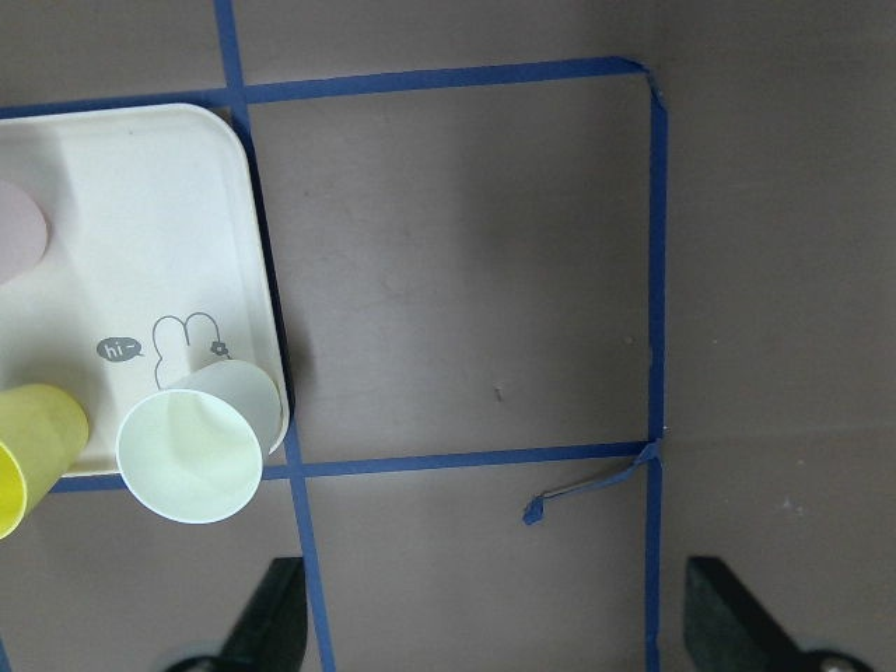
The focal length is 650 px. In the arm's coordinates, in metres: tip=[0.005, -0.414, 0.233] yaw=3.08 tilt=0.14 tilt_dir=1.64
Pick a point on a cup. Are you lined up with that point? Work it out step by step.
Cup: pixel (193, 441)
Spot straight below the gripper: (465, 329)
Offset right in the image: about -0.173 m
Offset up in the image: about -0.065 m
Image right, in the arm's axes = (cos(yaw), sin(yaw)) = (cos(3.08), sin(3.08)) = (-0.998, 0.062)
Image up, in the arm's axes = (-sin(yaw), cos(yaw)) = (-0.062, -0.998)
Move = offset right * image right + offset up * image up = -0.173 * (-0.998, 0.062) + (-0.065) * (-0.062, -0.998) = (0.177, 0.054) m
New position = tip + move = (0.005, -0.414) + (0.177, 0.054) = (0.182, -0.360) m
Length of the move = sqrt(0.177^2 + 0.054^2) = 0.185 m
Lined up (within 0.02 m)? 0.185 >= 0.02, so no
